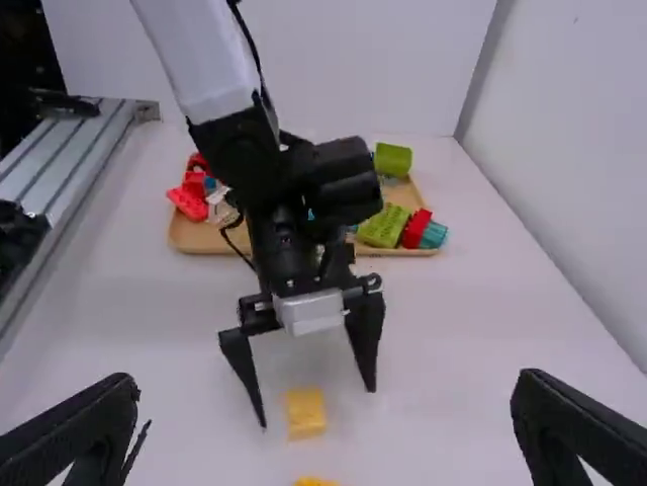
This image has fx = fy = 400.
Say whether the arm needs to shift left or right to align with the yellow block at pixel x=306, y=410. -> From the hand's current position, the yellow block at pixel x=306, y=410 is to the left.
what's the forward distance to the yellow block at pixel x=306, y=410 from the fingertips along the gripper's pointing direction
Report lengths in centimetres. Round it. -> The approach-axis offset between the TCP and the yellow block at pixel x=306, y=410 is 18 cm.
